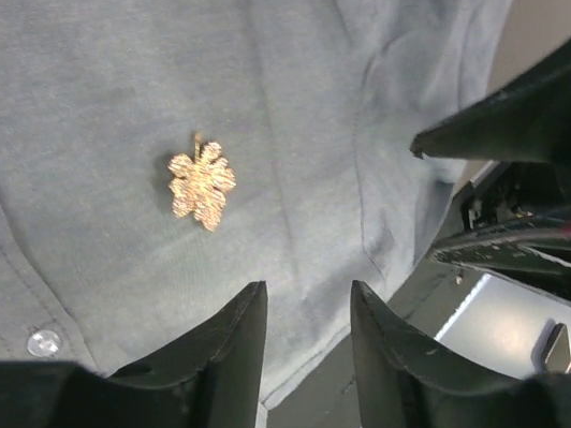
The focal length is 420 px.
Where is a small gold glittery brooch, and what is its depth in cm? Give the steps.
Position in the image: (204, 178)
Endpoints: (184, 216), (216, 141)
Span in pixels = sqrt((216 - 184)^2 + (216 - 141)^2) = 82 px
Actual span ≈ 3.9 cm
Distance from the camera = focal length * actual span / span in pixels = 420 * 3.9 / 82 = 20.0 cm
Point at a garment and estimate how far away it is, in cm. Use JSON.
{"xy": [89, 78], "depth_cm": 15.9}
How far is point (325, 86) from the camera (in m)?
0.234
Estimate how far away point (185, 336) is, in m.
0.096
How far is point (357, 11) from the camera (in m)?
0.234
